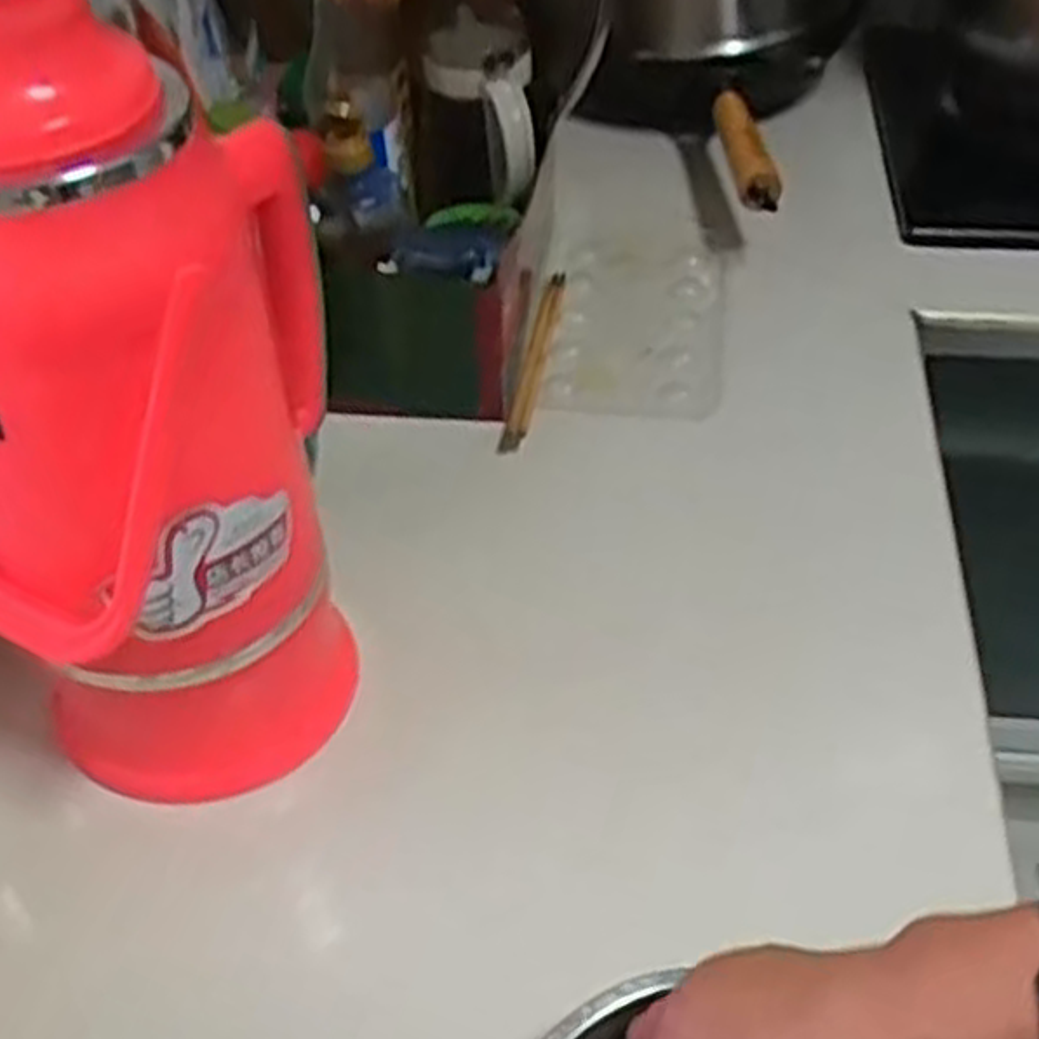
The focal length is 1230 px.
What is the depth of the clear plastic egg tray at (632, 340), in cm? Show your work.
Opposite edges: (555, 333), (725, 332)
Physical span ≈ 12.7 cm
Span in pixels = √((725 - 555)² + (333 - 332)²) = 170 px
Distance = focal length × physical span / span in pixels = 1230 × 12.7 / 170 = 91.9 cm
